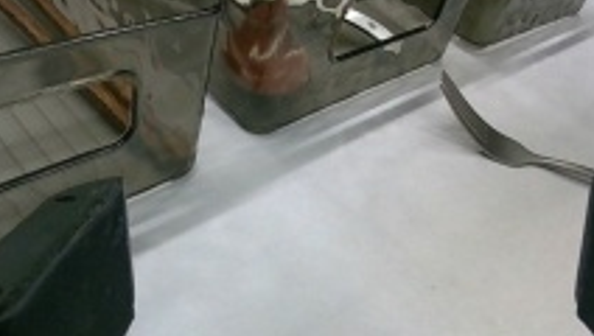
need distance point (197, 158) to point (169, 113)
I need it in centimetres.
4.4
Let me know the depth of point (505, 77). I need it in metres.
0.364
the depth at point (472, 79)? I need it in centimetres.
35.2
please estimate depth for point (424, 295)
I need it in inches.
9.0
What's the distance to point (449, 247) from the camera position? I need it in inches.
9.8
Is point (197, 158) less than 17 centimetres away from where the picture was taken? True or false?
false
